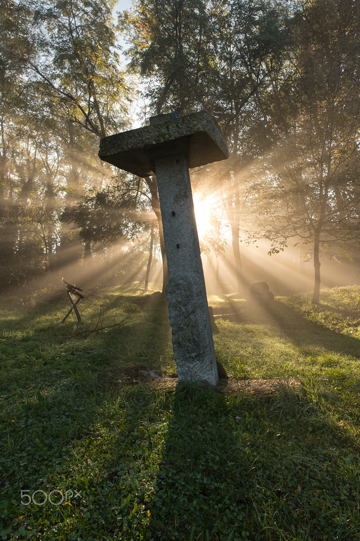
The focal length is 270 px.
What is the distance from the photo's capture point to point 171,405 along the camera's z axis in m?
3.36

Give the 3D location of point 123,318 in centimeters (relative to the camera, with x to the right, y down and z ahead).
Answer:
(-229, 194, 1112)

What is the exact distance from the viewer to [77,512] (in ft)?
6.38

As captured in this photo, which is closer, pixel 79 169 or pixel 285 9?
pixel 285 9

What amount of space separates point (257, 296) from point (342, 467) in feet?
41.2

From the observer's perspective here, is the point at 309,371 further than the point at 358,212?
No

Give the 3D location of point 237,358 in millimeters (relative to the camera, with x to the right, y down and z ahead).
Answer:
(1238, 1875, 5824)

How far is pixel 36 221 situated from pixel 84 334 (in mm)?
13773

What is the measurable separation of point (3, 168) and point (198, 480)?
26.2m

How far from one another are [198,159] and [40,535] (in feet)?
14.9

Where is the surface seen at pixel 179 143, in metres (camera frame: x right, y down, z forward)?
(-0.01, -1.78, 3.81)

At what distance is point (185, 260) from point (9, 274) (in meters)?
18.4

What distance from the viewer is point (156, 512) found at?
78.1 inches

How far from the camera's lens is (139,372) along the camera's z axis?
4500 millimetres

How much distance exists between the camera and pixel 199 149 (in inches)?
159

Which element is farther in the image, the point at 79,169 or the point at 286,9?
the point at 79,169

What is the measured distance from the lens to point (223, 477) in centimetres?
226

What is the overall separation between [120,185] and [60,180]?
17.2 meters

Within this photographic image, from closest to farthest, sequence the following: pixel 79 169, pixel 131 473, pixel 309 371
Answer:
pixel 131 473
pixel 309 371
pixel 79 169

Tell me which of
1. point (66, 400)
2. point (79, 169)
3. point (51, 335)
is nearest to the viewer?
point (66, 400)

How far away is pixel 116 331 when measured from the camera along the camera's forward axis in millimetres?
8594

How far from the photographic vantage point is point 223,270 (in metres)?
37.2

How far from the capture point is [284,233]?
44.5 ft
